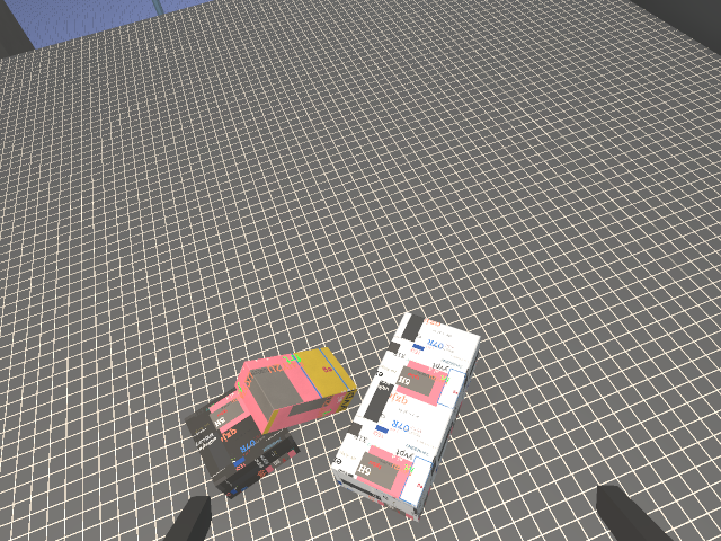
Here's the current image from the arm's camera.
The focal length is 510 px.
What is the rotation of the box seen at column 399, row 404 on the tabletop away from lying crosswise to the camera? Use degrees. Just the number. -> 65
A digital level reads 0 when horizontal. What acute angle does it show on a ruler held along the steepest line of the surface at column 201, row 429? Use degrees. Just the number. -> 0
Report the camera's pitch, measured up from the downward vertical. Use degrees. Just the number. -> 38
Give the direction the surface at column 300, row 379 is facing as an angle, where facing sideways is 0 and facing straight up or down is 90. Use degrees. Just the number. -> 53
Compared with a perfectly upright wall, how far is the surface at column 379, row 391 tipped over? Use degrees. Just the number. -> 90
